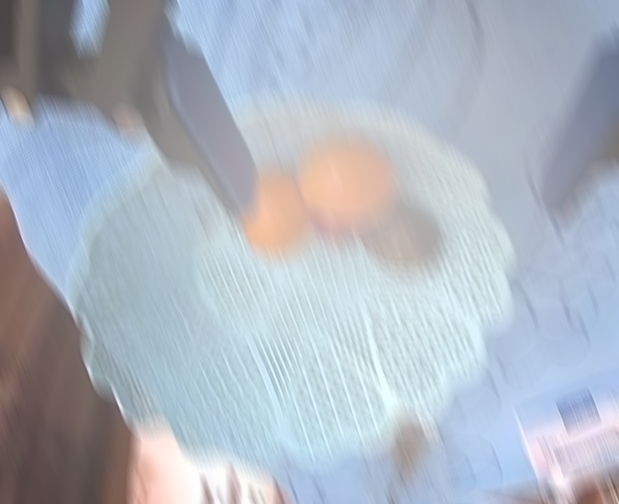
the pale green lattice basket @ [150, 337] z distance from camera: 9 inches
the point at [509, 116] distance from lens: 7 inches
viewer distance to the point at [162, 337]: 9 inches
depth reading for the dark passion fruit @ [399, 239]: 8 inches
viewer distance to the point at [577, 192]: 3 inches
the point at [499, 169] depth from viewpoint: 8 inches
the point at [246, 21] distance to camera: 6 inches
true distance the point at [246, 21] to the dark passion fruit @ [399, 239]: 5 inches
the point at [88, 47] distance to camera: 3 inches
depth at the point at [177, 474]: 96 inches
